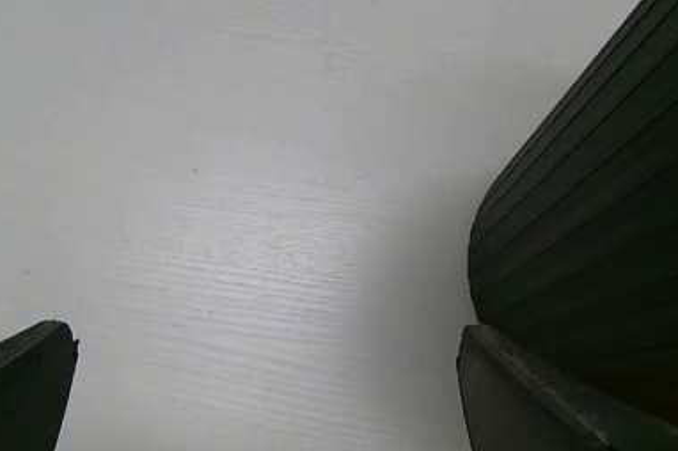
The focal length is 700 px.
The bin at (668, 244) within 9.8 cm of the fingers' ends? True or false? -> false
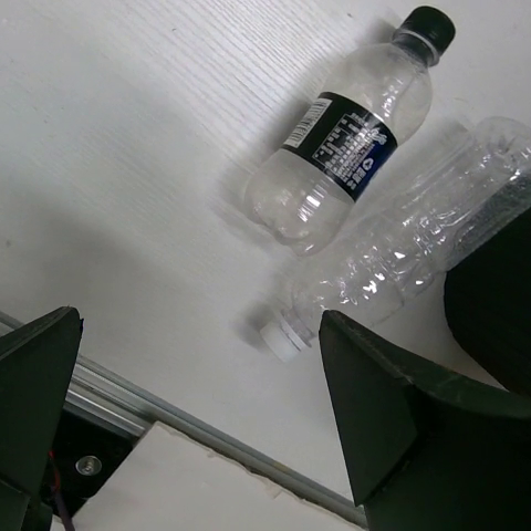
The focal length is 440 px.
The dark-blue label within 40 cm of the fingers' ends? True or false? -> true
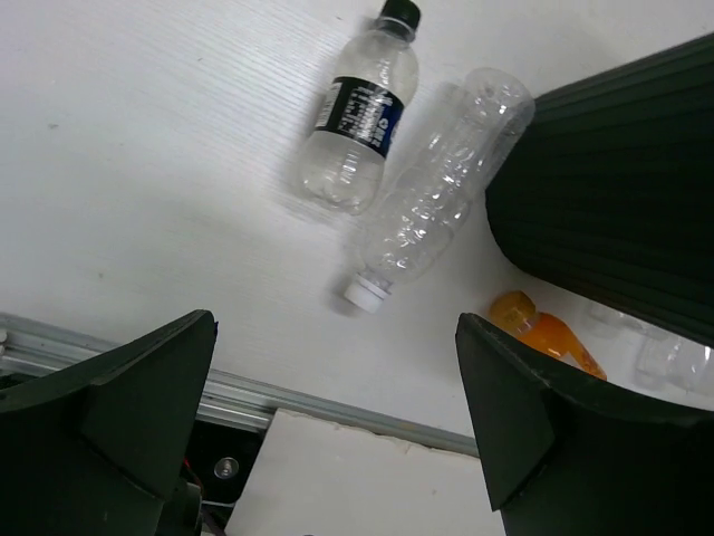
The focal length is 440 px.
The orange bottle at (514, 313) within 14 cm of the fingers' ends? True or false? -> false
